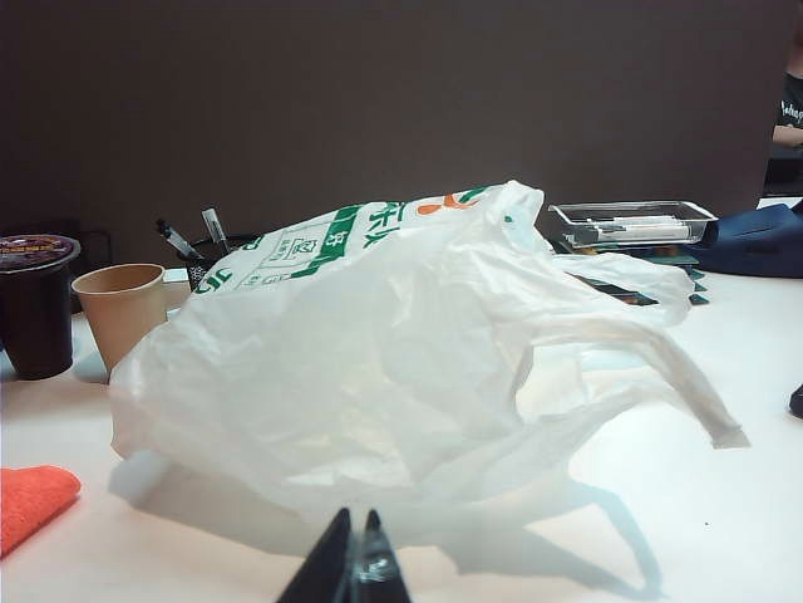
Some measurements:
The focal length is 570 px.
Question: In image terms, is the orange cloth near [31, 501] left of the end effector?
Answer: yes

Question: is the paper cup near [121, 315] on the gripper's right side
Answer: no

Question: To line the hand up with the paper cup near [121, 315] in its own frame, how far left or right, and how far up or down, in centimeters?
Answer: left by 24 centimeters, down by 16 centimeters

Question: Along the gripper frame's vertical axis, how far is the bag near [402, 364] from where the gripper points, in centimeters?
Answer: down by 10 centimeters

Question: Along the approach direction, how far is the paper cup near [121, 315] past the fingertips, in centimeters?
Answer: 34 centimeters

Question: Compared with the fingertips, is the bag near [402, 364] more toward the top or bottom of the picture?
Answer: top

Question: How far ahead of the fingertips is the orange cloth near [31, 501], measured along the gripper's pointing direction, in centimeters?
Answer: 18 centimeters

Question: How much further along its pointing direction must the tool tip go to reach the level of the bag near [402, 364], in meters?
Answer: 0.19 meters

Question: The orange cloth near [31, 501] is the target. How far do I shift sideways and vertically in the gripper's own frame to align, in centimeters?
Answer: left by 22 centimeters, down by 19 centimeters

